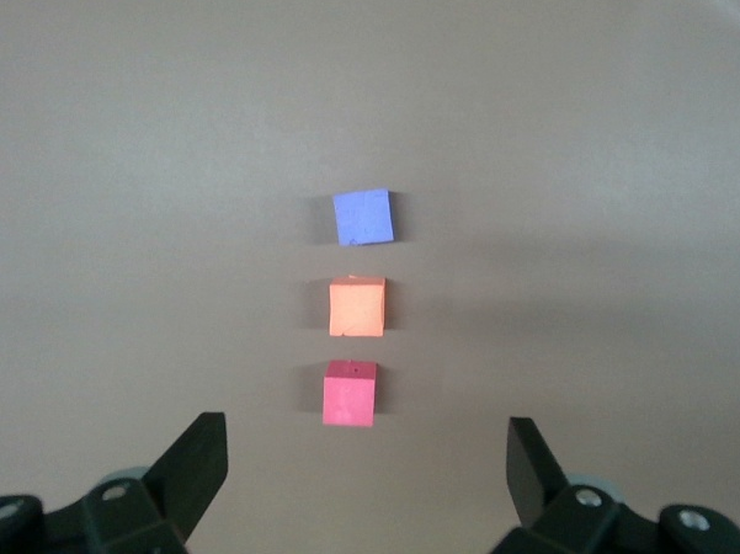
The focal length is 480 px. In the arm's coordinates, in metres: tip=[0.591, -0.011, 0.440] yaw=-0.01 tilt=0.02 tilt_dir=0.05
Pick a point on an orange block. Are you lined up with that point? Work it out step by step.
Orange block: at (357, 296)
Going straight down, the gripper lands at: (382, 289)
Offset right in the picture ≈ -0.028 m
Offset up in the picture ≈ -0.006 m
Picture right, in the arm's axes = (cos(yaw), sin(yaw)) = (cos(-0.01), sin(-0.01)) = (1.000, -0.010)
Picture up, in the arm's axes = (-sin(yaw), cos(yaw)) = (0.010, 1.000)
Move = offset right · picture right + offset up · picture up = -0.028 · (1.000, -0.010) + (-0.006) · (0.010, 1.000) = (-0.028, -0.006) m
Target = tip + move = (0.591, -0.011) + (-0.028, -0.006) = (0.563, -0.017) m
Length of the move = √((-0.028)² + (-0.006)²) = 0.029 m
Lined up (within 0.02 m)? 0.029 ≥ 0.02, so no
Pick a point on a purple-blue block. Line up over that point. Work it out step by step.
Purple-blue block: at (362, 209)
Going straight down, the gripper lands at: (382, 289)
Offset right in the picture ≈ -0.020 m
Offset up in the picture ≈ 0.091 m
Picture right, in the arm's axes = (cos(yaw), sin(yaw)) = (cos(-0.01), sin(-0.01)) = (1.000, -0.010)
Picture up, in the arm's axes = (-sin(yaw), cos(yaw)) = (0.010, 1.000)
Move = offset right · picture right + offset up · picture up = -0.020 · (1.000, -0.010) + 0.091 · (0.010, 1.000) = (-0.019, 0.091) m
Target = tip + move = (0.591, -0.011) + (-0.019, 0.091) = (0.572, 0.080) m
Length of the move = √((-0.019)² + 0.091²) = 0.093 m
Lined up before moving (within 0.02 m)? 0.093 ≥ 0.02, so no
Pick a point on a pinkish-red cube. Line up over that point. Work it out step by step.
Pinkish-red cube: at (349, 382)
Going straight down, the gripper lands at: (382, 289)
Offset right in the picture ≈ -0.041 m
Offset up in the picture ≈ -0.110 m
Picture right, in the arm's axes = (cos(yaw), sin(yaw)) = (cos(-0.01), sin(-0.01)) = (1.000, -0.010)
Picture up, in the arm's axes = (-sin(yaw), cos(yaw)) = (0.010, 1.000)
Move = offset right · picture right + offset up · picture up = -0.041 · (1.000, -0.010) + (-0.110) · (0.010, 1.000) = (-0.042, -0.110) m
Target = tip + move = (0.591, -0.011) + (-0.042, -0.110) = (0.549, -0.121) m
Length of the move = √((-0.042)² + (-0.110)²) = 0.118 m
Lined up before moving (within 0.02 m)? 0.118 ≥ 0.02, so no
